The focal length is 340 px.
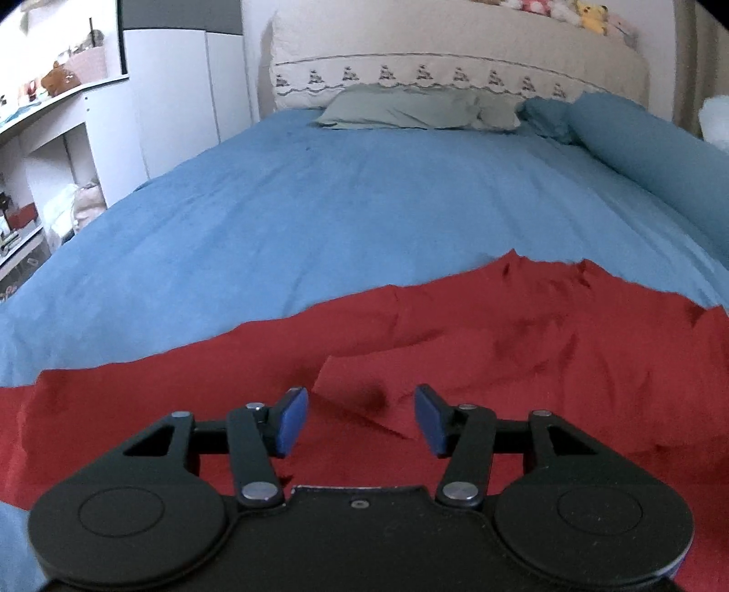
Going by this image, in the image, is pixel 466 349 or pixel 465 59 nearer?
pixel 466 349

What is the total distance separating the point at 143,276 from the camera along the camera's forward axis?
32.1 centimetres

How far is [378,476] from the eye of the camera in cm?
15.9

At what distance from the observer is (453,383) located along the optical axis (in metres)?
0.20

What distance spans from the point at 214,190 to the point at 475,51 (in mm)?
1249

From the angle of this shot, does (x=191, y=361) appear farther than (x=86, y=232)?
No

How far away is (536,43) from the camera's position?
3.181 feet

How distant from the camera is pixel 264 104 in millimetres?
1339

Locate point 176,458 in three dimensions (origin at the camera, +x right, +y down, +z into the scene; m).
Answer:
(-0.044, 0.036, 0.066)

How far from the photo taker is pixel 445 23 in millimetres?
1004

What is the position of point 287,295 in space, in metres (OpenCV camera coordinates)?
(-0.063, -0.010, 0.286)

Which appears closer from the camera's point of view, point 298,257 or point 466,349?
point 466,349

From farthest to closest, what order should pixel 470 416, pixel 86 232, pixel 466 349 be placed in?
1. pixel 86 232
2. pixel 466 349
3. pixel 470 416

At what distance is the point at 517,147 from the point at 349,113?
0.53 metres

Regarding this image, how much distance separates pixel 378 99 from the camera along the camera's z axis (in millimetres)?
961

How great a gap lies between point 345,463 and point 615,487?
0.14 meters

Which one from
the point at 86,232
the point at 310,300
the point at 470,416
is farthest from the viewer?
the point at 86,232

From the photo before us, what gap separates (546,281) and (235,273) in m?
0.30

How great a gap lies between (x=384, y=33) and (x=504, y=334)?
55.86 inches

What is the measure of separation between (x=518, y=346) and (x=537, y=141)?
36.37 inches

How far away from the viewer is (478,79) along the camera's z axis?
111.4cm

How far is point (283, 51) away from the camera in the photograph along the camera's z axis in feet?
3.72

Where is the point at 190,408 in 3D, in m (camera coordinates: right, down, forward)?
(-0.113, 0.067, 0.196)
